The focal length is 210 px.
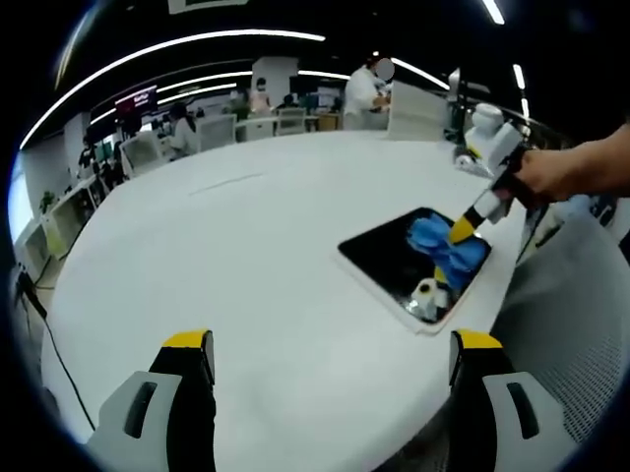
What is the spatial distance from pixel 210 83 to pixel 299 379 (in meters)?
5.11

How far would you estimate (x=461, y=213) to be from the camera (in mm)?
389

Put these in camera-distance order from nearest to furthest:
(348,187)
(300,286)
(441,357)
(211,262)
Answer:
(441,357) → (300,286) → (211,262) → (348,187)

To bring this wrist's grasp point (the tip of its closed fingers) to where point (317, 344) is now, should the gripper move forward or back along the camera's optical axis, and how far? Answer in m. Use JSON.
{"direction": "forward", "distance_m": 0.052}

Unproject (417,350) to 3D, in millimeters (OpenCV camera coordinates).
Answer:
(89, 106, 166)

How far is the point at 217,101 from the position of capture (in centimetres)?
323.1

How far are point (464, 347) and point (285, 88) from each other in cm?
506.3

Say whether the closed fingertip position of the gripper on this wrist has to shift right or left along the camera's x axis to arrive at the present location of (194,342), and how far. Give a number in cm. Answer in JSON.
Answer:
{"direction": "left", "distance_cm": 6.4}

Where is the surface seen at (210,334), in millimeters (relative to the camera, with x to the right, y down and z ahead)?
(-66, 54, 97)

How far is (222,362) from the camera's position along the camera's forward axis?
0.499 feet

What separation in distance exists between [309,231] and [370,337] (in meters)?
0.19

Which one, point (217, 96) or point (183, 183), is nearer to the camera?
point (183, 183)

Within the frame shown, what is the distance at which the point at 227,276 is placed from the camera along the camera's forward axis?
24.0cm

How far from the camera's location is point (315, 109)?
401.2cm

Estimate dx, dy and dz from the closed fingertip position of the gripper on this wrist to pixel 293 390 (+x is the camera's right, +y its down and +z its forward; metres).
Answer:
(-0.023, 0.074, 0.014)

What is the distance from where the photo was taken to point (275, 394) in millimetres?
134

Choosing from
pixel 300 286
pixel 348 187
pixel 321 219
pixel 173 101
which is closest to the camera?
pixel 300 286

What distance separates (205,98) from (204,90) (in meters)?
0.22

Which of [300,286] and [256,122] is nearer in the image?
[300,286]

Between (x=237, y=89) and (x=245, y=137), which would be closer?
(x=245, y=137)

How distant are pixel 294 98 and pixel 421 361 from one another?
5.00m

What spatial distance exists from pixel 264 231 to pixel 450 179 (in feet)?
1.98

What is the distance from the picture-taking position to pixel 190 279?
0.757 ft

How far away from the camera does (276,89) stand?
11.903 feet

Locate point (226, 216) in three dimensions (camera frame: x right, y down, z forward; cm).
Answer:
(-18.3, -4.3, 35.8)

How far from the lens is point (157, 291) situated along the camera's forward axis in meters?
0.21

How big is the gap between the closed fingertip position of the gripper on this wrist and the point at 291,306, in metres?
0.09
